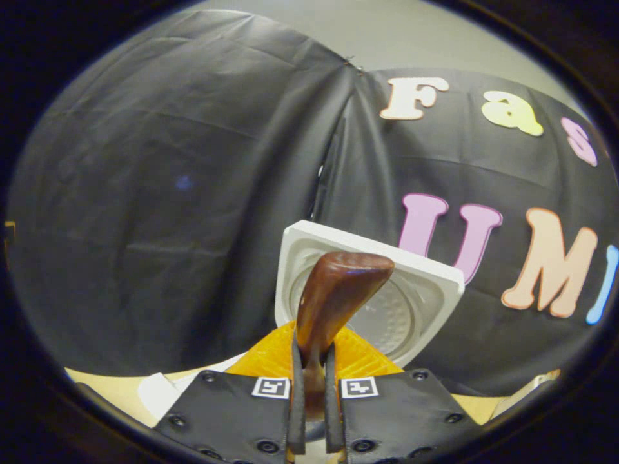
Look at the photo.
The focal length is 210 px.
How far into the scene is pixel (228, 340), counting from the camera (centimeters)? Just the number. 63.1
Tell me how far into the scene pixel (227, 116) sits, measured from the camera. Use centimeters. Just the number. 50.7
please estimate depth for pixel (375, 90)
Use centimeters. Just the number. 65.9
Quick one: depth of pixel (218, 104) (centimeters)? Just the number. 47.6
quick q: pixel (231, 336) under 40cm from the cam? Nope.
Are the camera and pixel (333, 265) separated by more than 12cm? Nope.
